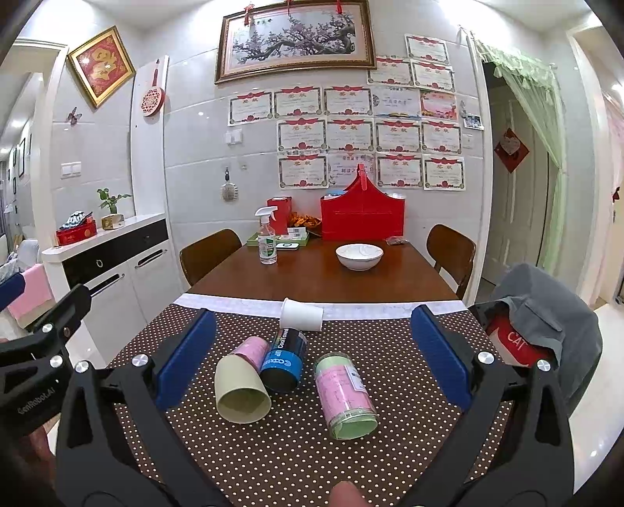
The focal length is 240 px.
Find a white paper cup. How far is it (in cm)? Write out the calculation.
Position in the image: (302, 314)
Edge pixels: (281, 313), (322, 318)
Span in pixels = √((322 - 281)² + (318 - 313)²) = 41 px
Actual span ≈ 8.9 cm
Depth = focal length × actual span / span in pixels = 240 × 8.9 / 41 = 52.1 cm
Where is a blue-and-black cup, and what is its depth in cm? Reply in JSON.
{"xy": [284, 364], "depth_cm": 33.5}
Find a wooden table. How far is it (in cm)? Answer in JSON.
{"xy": [312, 277], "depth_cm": 78.9}
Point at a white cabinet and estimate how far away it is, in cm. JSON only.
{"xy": [115, 272], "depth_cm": 97.6}
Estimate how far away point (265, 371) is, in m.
0.331
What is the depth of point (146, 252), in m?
1.246
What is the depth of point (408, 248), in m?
1.020
